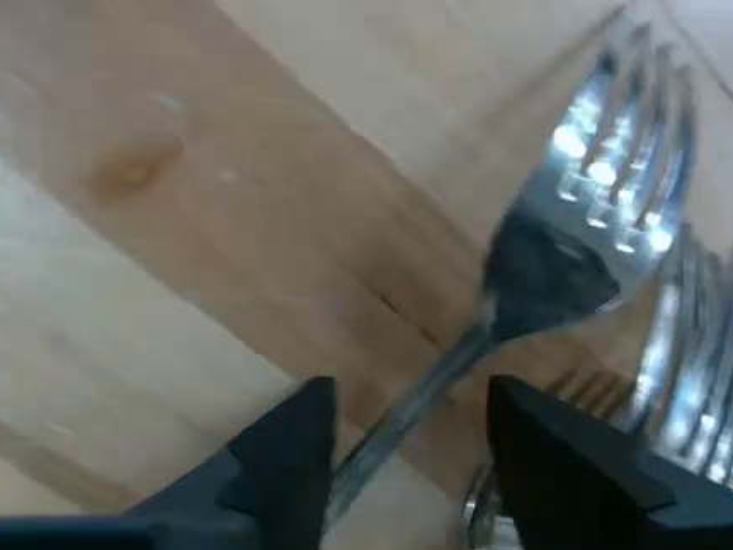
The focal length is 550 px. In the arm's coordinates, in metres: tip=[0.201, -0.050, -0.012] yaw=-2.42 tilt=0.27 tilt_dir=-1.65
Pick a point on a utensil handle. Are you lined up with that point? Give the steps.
Utensil handle: pixel (376, 445)
Where the gripper would land: (412, 396)
Gap right in the picture ≈ -0.008 m
Gap up in the picture ≈ -0.010 m
Picture right, in the arm's axes = (cos(yaw), sin(yaw)) = (cos(-2.42), sin(-2.42)) = (-0.751, -0.661)
Picture up, in the arm's axes = (-sin(yaw), cos(yaw)) = (0.661, -0.751)
Move = gap right × picture right + gap up × picture up = -0.008 × (-0.751, -0.661) + (-0.010) × (0.661, -0.751) = (-0.001, 0.013) m
Target = tip + move = (0.201, -0.050) + (-0.001, 0.013) = (0.200, -0.037) m
Distance to move = √((-0.001)² + 0.013²) = 0.013 m
Lined up (within 0.02 m)? 0.013 < 0.02, so yes
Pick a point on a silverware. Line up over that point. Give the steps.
Silverware: pixel (592, 220)
Where the gripper would land: (412, 396)
Gap right in the picture ≈ 0.029 m
Gap up in the picture ≈ 0.034 m
Picture right, in the arm's axes = (cos(yaw), sin(yaw)) = (cos(-2.42), sin(-2.42)) = (-0.751, -0.661)
Picture up, in the arm's axes = (-sin(yaw), cos(yaw)) = (0.661, -0.751)
Move = gap right × picture right + gap up × picture up = 0.029 × (-0.751, -0.661) + 0.034 × (0.661, -0.751) = (0.001, -0.045) m
Target = tip + move = (0.201, -0.050) + (0.001, -0.045) = (0.202, -0.095) m
Distance to move = √(0.001² + (-0.045)²) = 0.045 m
Lined up to begin with (within 0.02 m)? 0.045 ≥ 0.02, so no
